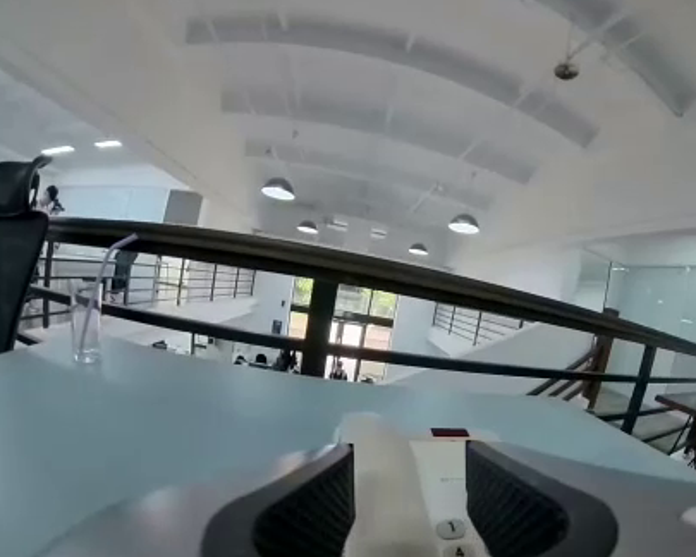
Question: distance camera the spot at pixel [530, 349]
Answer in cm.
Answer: 206.0 cm.

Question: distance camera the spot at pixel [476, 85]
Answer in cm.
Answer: 260.7 cm.

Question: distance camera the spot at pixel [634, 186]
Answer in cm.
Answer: 198.9 cm.

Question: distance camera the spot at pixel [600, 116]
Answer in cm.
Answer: 205.6 cm.

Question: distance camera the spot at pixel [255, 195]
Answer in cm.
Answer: 685.7 cm.

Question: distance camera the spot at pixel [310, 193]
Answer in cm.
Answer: 670.4 cm.

